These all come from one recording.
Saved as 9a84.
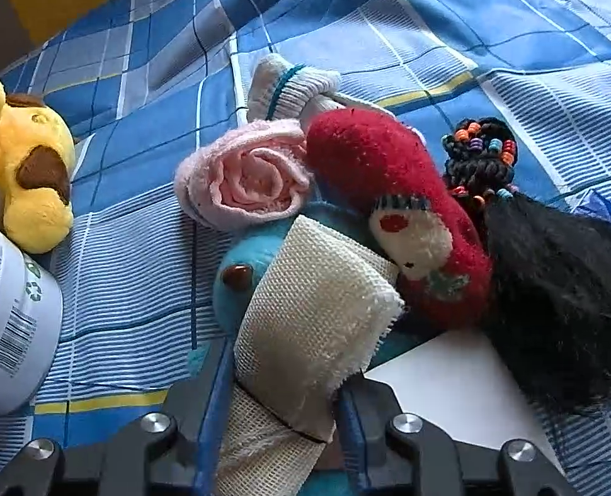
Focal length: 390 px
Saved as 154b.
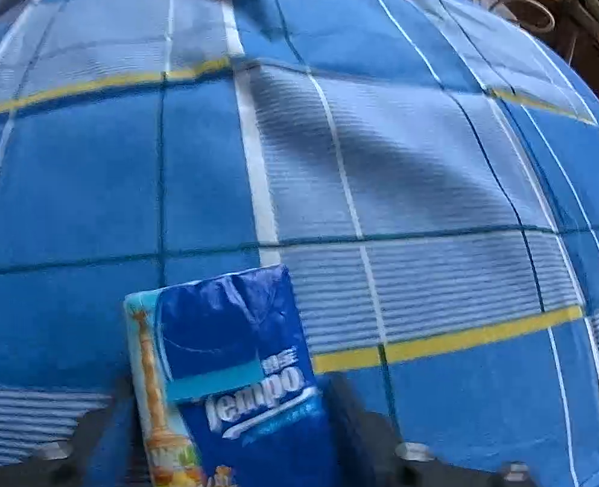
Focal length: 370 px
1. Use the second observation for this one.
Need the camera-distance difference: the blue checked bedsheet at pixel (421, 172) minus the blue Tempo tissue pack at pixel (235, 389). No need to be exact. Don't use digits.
eight centimetres
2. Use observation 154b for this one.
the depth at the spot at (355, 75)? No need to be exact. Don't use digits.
twenty centimetres
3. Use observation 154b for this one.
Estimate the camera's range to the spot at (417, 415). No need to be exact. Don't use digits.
twelve centimetres
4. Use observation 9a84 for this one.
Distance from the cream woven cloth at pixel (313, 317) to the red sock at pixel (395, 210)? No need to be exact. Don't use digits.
five centimetres
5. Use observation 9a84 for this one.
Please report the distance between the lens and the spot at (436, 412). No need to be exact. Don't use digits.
eleven centimetres
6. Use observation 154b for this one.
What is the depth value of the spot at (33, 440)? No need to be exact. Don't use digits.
nine centimetres
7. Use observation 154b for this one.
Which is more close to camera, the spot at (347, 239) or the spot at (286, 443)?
the spot at (286, 443)
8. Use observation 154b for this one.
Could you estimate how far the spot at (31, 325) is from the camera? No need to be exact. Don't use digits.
eleven centimetres
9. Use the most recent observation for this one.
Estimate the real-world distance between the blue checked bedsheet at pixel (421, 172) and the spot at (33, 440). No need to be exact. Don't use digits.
twenty centimetres
